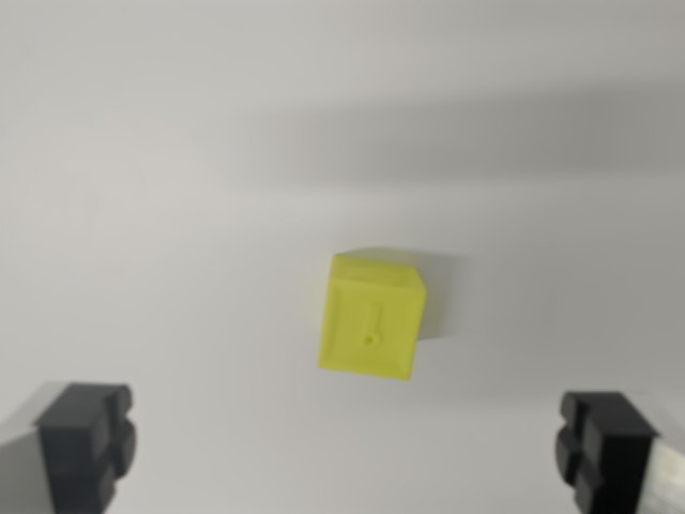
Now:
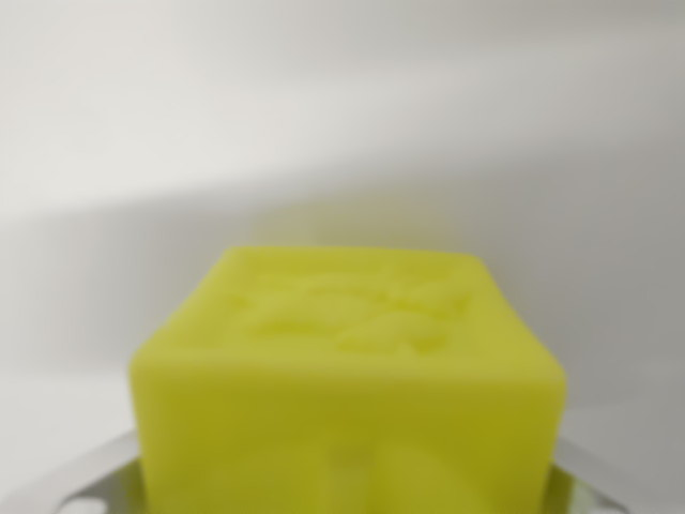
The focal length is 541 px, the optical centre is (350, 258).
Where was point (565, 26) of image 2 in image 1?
[452, 194]
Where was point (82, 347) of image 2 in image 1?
[267, 286]
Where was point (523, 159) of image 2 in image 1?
[436, 235]
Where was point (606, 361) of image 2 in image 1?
[462, 312]
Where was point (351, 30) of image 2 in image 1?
[383, 187]
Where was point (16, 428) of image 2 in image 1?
[232, 317]
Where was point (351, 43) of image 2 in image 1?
[382, 191]
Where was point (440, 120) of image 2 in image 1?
[409, 219]
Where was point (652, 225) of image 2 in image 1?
[479, 262]
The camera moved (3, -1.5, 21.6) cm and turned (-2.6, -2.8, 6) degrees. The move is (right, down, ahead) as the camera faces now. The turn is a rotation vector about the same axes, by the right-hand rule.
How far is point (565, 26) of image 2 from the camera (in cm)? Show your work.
Match in image 1: (452, 194)
Lens distortion: small
Without the rotation = (452, 194) rotated by (2.6, 2.8, -6) degrees = (472, 156)
Shift in y = 156 - 26 = 130 px
Pixels from centre = 156 - 258 = -102 px
Depth = (focal length × move down - pixels from centre × move ahead) / shift = (541 × (-1.5) - (-102) × 21.6) / 130 = (-811.5 - (-2203.2)) / 130 = 1391.7 / 130 = 10.7 cm
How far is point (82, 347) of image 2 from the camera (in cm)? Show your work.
Match in image 1: (267, 286)
Lens distortion: small
Without the rotation = (267, 286) rotated by (2.6, 2.8, -6) degrees = (296, 268)
Shift in x = 296 - 82 = 214 px
Pixels from centre = 296 - 350 = -54 px
Depth = (focal length × move right - pixels from centre × move ahead) / shift = (541 × 3 - (-54) × 21.6) / 214 = (1623 - (-1166.4)) / 214 = 2789.4 / 214 = 13.0 cm
